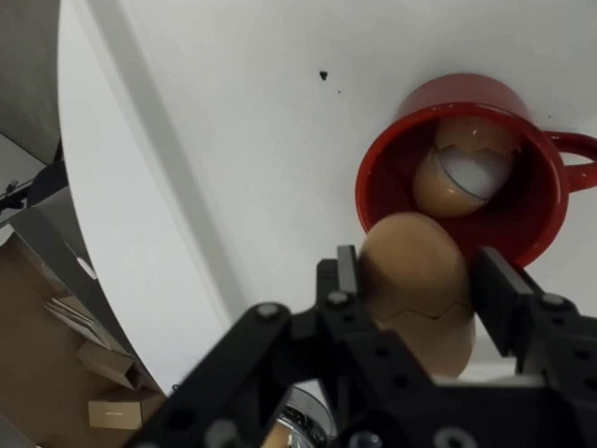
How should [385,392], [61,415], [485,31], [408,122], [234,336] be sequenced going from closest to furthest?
[385,392]
[234,336]
[408,122]
[485,31]
[61,415]

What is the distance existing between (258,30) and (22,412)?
710 mm

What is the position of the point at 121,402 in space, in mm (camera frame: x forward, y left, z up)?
(742, 278, -283)

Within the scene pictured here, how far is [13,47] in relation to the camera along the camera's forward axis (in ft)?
4.825

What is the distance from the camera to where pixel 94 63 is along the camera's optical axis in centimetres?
35.8

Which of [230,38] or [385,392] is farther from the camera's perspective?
[230,38]

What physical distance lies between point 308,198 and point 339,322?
246 mm

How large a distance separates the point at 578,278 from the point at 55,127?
5.464ft

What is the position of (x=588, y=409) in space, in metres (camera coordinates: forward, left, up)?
(0.077, -0.051, -0.032)

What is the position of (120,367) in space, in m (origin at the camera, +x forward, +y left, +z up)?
(0.722, 0.272, -0.221)

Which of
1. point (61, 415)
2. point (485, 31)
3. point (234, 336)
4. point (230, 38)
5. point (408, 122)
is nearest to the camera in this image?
point (234, 336)

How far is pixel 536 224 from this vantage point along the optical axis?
0.216m

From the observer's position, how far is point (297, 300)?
41.8 cm

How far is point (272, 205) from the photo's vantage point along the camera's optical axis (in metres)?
0.372

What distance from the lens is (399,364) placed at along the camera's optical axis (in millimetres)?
92

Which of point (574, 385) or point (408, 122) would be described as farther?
point (408, 122)

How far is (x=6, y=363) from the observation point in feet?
2.379

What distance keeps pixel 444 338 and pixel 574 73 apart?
0.197 m

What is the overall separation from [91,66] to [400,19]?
237 millimetres

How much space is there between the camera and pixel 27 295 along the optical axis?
770 mm

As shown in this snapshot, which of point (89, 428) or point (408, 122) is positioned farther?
point (89, 428)

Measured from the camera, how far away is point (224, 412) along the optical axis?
0.282 feet

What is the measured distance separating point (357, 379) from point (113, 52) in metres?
0.309
